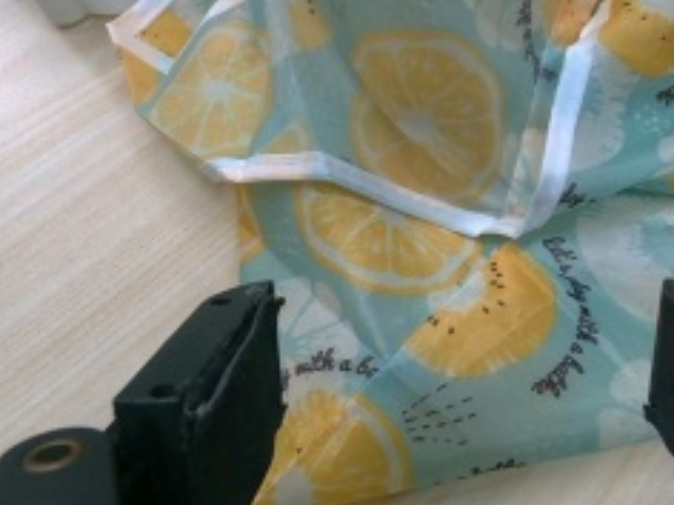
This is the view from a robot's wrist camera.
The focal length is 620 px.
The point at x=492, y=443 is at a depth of 0.14 metres.
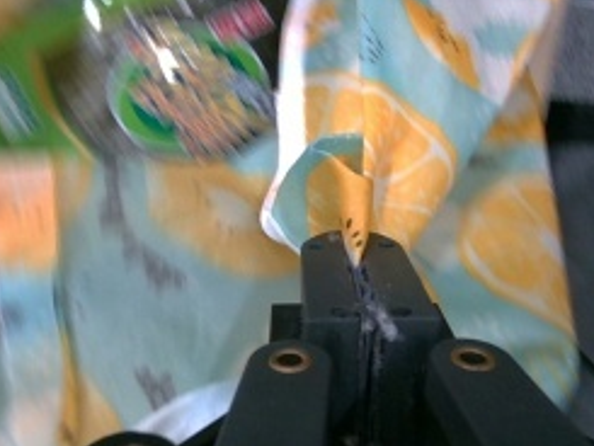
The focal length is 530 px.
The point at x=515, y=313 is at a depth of 0.13 metres.
